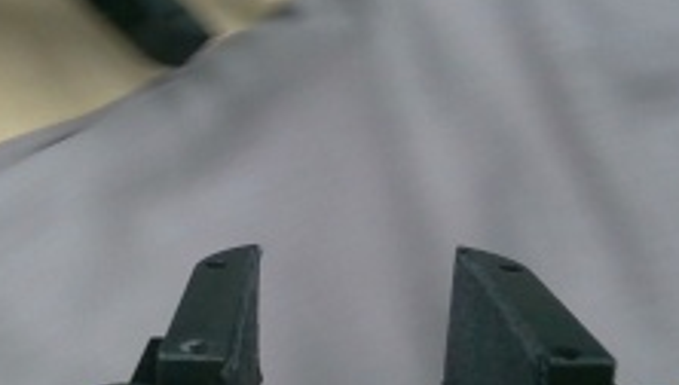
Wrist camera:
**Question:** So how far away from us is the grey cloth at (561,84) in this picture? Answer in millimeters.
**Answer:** Estimated at 232 millimeters.

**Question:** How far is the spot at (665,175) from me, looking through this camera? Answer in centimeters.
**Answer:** 20.7 centimeters from the camera.

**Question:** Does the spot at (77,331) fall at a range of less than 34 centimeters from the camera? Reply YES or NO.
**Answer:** YES.

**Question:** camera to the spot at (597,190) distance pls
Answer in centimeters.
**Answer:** The camera is 20.1 centimeters from the spot at (597,190).

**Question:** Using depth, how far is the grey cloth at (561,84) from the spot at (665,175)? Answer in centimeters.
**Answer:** Just about 4.7 centimeters.

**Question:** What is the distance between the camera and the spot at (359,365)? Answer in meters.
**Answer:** It's 0.161 meters away.

